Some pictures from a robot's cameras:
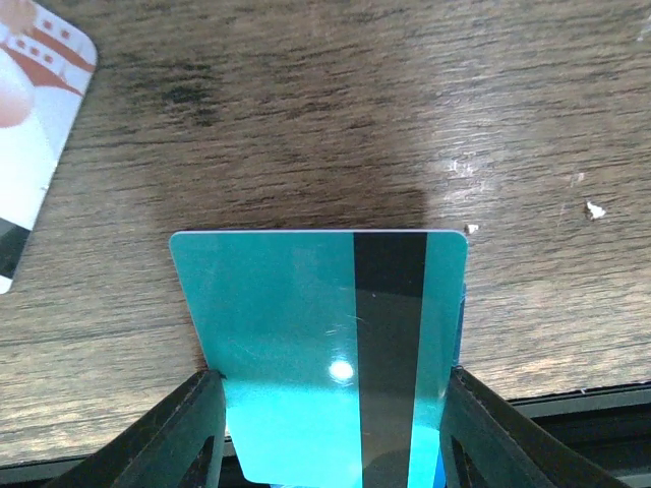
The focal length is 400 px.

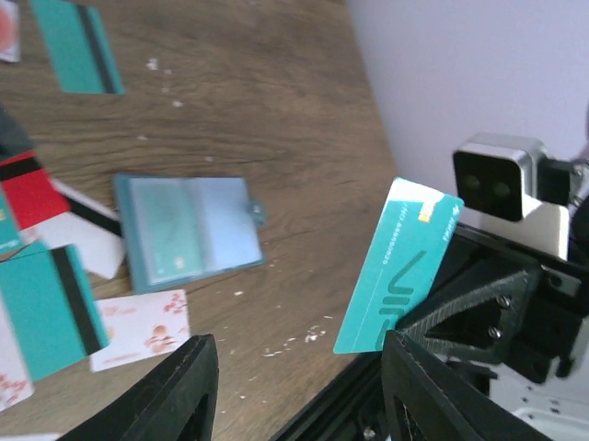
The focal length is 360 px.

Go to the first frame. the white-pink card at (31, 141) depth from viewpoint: 0.063 m.
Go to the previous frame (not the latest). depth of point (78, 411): 0.097 m.
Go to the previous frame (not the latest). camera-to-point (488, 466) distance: 0.068 m.
